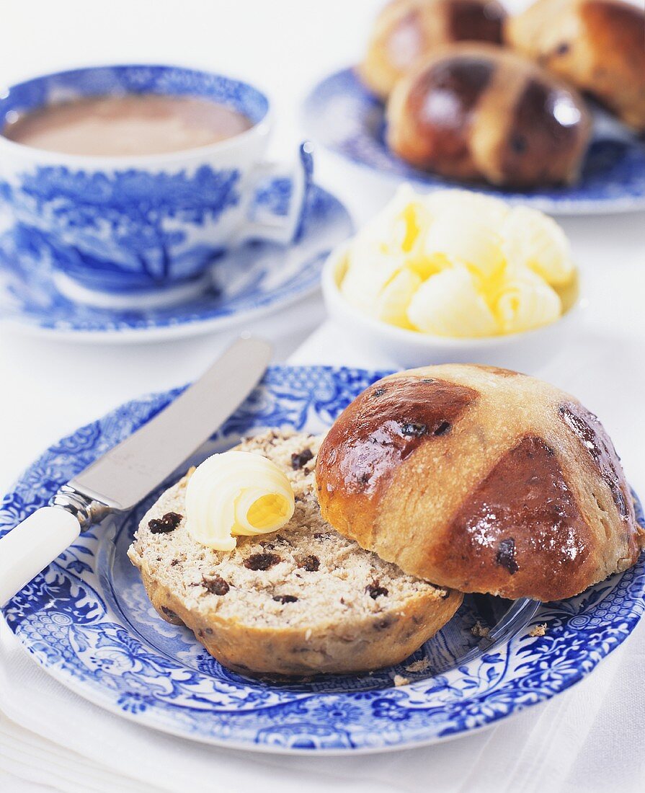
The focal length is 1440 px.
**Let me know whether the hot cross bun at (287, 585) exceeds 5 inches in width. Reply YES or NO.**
NO

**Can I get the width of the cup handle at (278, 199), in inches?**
Width-wise, the cup handle at (278, 199) comes in at 0.8 inches.

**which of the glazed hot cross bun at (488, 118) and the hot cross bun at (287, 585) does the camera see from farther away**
Comparing the hot cross bun at (287, 585) and the glazed hot cross bun at (488, 118), the more distant object is the glazed hot cross bun.

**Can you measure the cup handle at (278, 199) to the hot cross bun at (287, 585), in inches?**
Measured in 3D, the distance from the cup handle at (278, 199) to the hot cross bun at (287, 585) is 9.4 inches.

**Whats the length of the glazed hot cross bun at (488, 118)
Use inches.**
The length of the glazed hot cross bun at (488, 118) is about 3.1 inches.

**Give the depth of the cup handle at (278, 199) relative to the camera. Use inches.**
The camera depth at the cup handle at (278, 199) is 22.7 inches.

